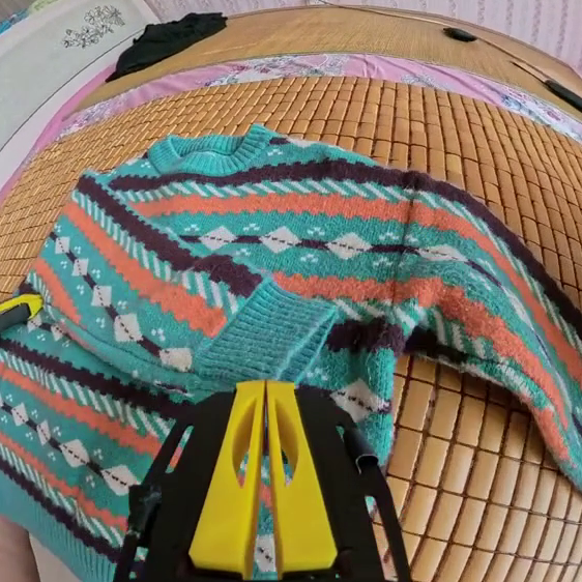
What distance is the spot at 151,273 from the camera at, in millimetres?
308 mm

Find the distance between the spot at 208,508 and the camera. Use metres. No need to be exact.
0.05 m

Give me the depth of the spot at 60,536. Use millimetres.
178 mm

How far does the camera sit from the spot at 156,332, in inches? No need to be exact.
10 in

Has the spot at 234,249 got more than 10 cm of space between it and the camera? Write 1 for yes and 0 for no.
1

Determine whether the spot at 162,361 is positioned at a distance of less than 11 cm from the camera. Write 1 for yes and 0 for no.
0

